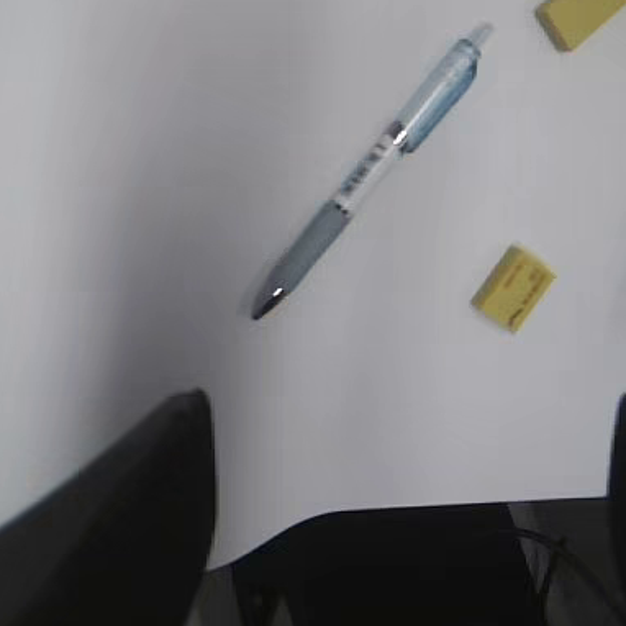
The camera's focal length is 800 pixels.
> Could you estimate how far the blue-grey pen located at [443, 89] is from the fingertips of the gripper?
Estimated at 21.6 cm.
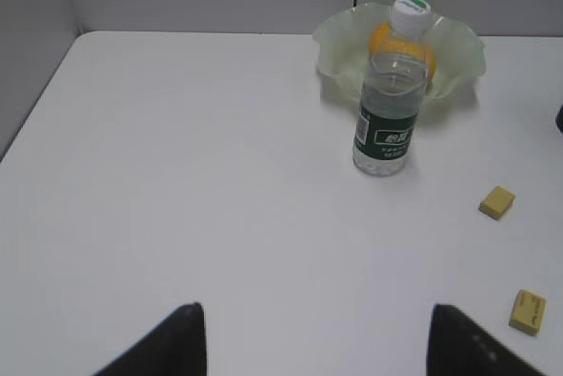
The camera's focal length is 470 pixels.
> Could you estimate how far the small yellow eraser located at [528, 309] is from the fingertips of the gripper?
Estimated at 32.1 cm.
